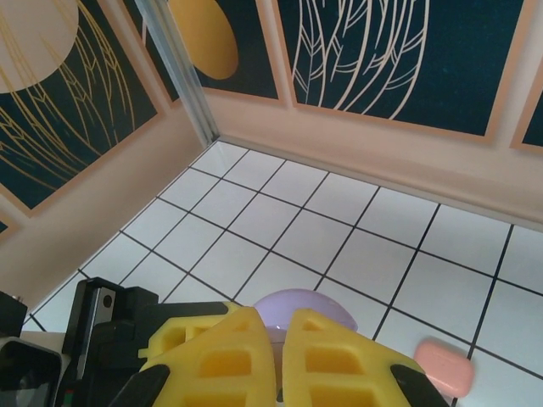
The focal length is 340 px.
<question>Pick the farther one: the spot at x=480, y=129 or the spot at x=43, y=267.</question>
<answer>the spot at x=43, y=267</answer>
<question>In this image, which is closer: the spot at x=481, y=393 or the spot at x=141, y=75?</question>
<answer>the spot at x=481, y=393</answer>
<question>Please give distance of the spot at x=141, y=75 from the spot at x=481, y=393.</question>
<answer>0.744 m</answer>
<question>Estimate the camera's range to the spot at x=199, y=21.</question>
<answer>0.615 m</answer>
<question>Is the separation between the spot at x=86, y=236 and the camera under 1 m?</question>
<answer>yes</answer>
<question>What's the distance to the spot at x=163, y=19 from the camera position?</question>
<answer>0.645 m</answer>
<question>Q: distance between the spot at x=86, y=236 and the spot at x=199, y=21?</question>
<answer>0.475 m</answer>
